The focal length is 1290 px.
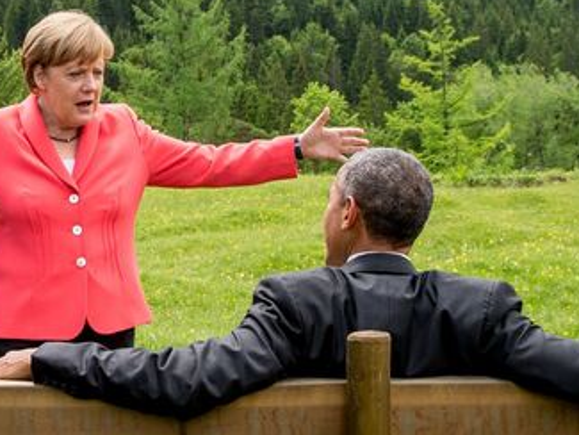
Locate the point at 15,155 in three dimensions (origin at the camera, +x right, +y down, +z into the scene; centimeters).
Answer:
(-98, -22, 457)

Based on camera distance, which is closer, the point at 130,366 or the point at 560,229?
the point at 130,366

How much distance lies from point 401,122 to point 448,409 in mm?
48189

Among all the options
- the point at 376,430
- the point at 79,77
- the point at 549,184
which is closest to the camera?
the point at 376,430

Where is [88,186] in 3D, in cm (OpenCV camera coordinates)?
(-71, -11, 456)

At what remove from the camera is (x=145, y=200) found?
26729mm

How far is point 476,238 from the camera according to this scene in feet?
66.1

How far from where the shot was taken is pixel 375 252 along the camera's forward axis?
11.7 feet

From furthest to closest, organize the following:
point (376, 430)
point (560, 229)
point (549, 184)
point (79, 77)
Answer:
point (549, 184) > point (560, 229) > point (79, 77) > point (376, 430)

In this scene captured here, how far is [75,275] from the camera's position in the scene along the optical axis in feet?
14.8

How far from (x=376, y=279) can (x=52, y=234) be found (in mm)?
1534

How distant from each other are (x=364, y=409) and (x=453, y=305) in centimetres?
54

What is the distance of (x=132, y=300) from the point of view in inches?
184

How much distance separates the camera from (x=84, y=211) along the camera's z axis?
4.53 m

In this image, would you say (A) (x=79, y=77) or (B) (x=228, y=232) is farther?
(B) (x=228, y=232)

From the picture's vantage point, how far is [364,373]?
2816 mm

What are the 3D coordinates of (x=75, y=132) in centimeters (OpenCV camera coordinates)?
(-78, -31, 471)

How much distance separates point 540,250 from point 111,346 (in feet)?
47.4

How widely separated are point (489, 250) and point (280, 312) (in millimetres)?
15981

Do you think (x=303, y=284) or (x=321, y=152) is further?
(x=321, y=152)

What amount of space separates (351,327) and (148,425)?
0.63 metres

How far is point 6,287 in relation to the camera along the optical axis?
4.57m

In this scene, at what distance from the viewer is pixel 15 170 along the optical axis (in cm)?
457
